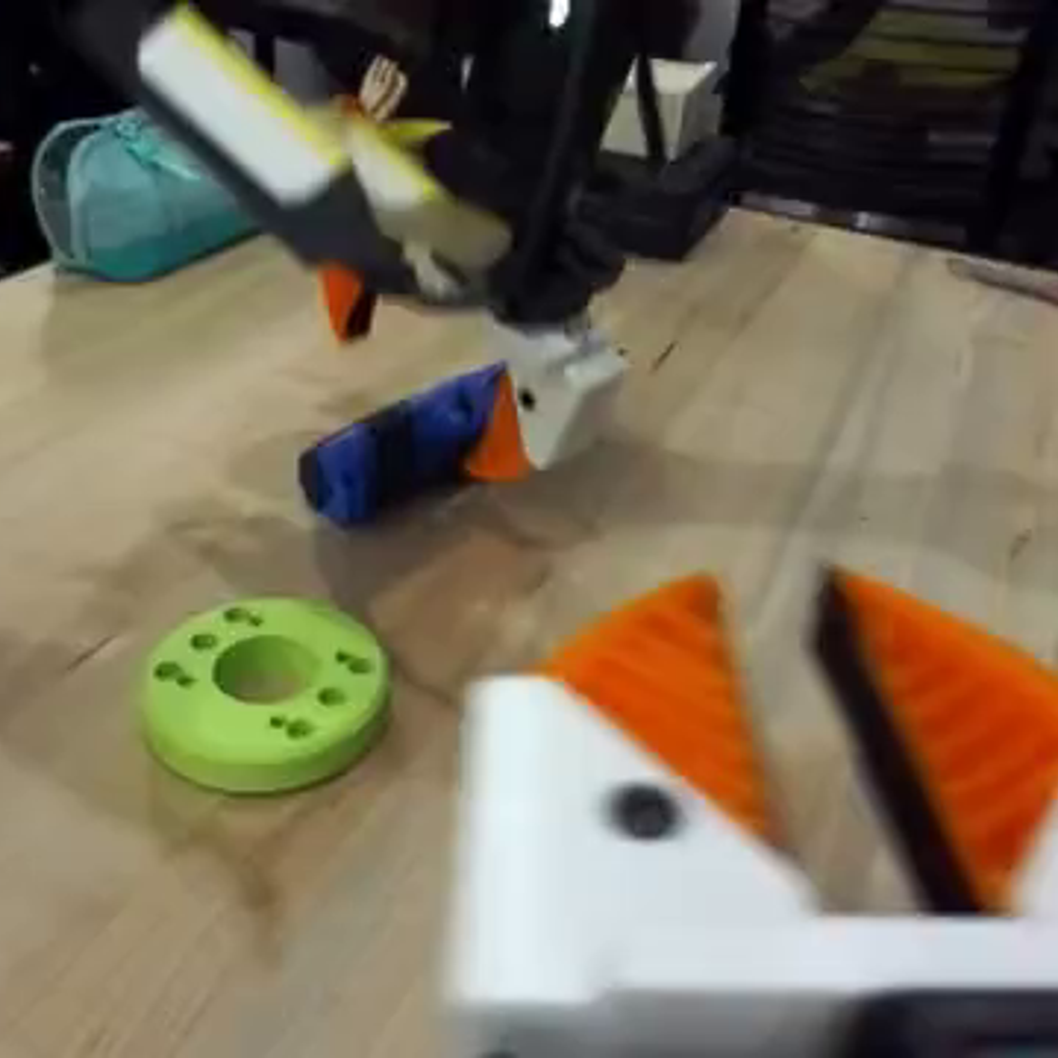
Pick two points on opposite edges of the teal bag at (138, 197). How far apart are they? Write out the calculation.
True size ≈ 10.7 cm
Edges: (111, 115), (164, 274)
Size in the image = √((164 - 111)² + (274 - 115)²) = 168 px
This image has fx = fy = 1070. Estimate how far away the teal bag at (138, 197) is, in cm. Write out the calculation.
Depth = focal length · true size / size in the image = 1070 · 10.7 / 168 = 68.1 cm
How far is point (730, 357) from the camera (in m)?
0.687
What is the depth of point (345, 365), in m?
0.641
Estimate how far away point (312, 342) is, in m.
0.666
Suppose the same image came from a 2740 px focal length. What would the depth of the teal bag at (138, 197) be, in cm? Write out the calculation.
Depth = focal length · true size / size in the image = 2740 · 10.7 / 168 = 174.5 cm
